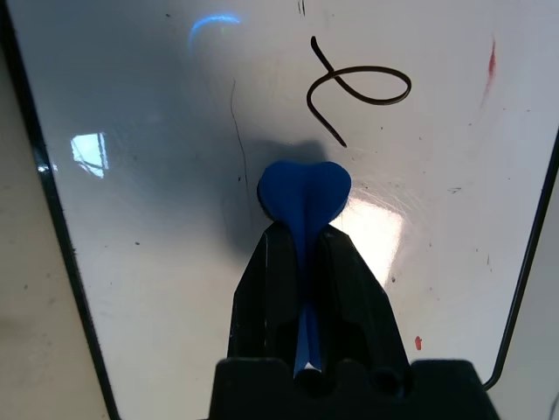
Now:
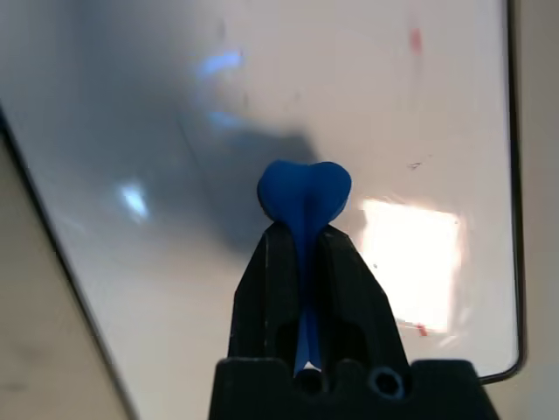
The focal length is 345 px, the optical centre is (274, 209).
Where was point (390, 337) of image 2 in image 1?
on the gripper
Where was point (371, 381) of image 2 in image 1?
on the gripper
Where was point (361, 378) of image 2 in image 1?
on the gripper
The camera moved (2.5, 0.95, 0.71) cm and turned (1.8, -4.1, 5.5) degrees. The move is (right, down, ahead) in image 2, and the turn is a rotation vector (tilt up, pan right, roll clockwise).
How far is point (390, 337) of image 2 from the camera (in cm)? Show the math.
Match in image 1: it moves with the camera, so can't triangulate
Depth: about 7.4 cm
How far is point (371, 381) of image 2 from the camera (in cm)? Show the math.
Match in image 1: it moves with the camera, so can't triangulate
Depth: about 6.1 cm
